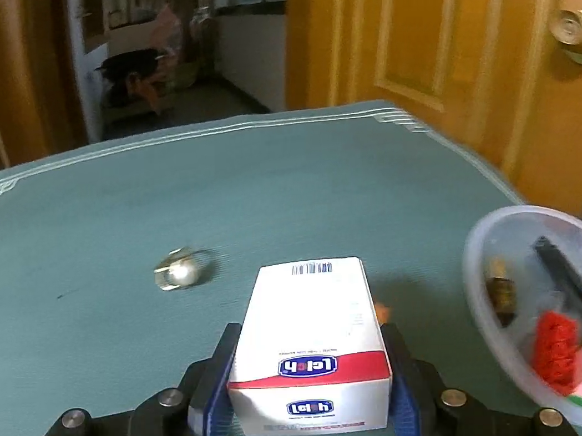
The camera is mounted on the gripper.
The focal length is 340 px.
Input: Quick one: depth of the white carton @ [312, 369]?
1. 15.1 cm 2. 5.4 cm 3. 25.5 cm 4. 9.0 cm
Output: 4.
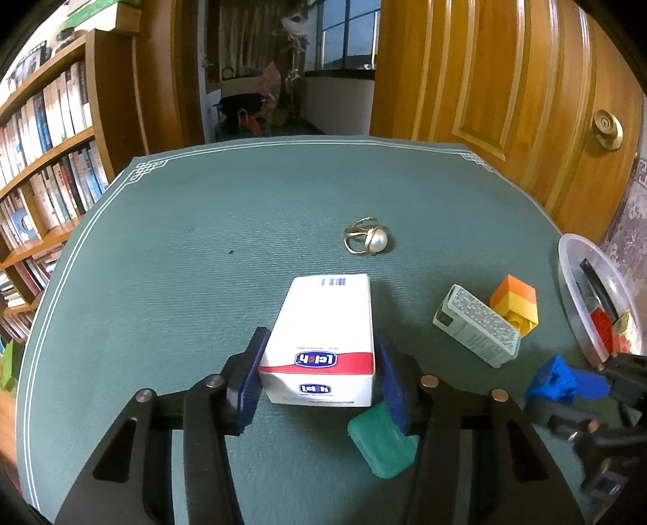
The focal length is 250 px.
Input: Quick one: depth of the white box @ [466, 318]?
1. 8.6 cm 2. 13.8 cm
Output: 2.
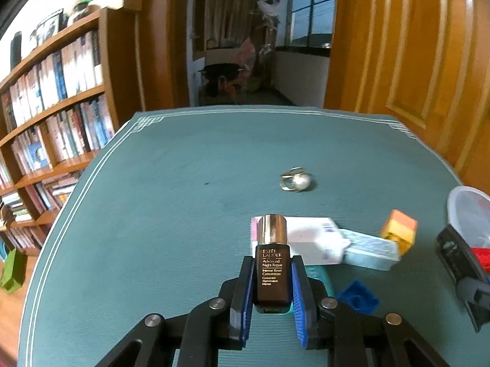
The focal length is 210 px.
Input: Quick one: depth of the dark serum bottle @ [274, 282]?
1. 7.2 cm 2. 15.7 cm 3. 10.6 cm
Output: 3.
